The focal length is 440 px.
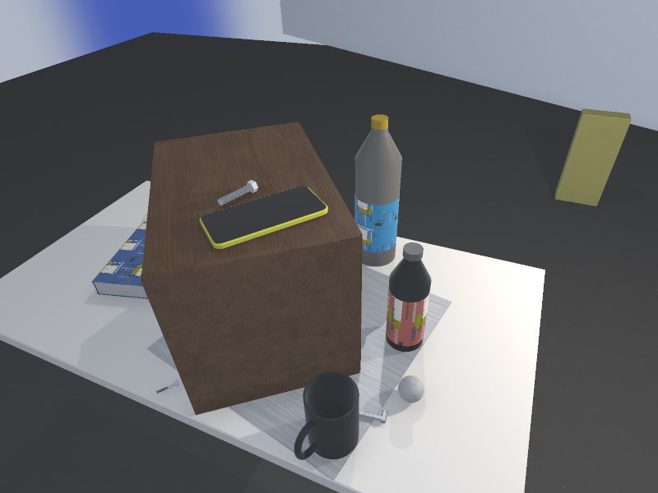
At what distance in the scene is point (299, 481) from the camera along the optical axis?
4.146 feet

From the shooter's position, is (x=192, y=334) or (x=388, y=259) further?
(x=388, y=259)

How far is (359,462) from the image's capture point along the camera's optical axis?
61.3 centimetres

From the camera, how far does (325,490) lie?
1.240m

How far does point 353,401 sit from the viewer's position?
2.040 feet

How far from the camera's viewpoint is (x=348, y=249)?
55.9 centimetres

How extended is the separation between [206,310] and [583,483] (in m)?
1.242

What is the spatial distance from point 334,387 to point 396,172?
40.1 centimetres

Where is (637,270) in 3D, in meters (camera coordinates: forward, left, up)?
(1.903, -1.337, -0.105)

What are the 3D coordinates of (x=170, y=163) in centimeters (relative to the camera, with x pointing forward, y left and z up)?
(73.1, 26.3, 13.9)

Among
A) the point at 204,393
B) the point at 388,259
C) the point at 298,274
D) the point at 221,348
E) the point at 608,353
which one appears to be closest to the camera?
the point at 298,274

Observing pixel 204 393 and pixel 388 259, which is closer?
pixel 204 393

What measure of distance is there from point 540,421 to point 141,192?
1383 millimetres

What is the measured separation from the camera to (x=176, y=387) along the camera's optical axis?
0.719m

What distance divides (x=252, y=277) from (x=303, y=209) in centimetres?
11.5

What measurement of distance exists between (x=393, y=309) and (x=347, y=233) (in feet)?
0.685

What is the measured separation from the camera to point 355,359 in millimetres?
701

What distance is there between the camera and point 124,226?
109.3cm

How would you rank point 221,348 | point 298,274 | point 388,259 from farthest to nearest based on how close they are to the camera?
point 388,259 → point 221,348 → point 298,274

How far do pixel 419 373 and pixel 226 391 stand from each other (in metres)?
0.310

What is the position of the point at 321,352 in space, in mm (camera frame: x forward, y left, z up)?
(667, 12, -160)

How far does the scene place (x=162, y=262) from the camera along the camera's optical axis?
526 millimetres

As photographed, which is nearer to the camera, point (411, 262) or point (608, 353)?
point (411, 262)
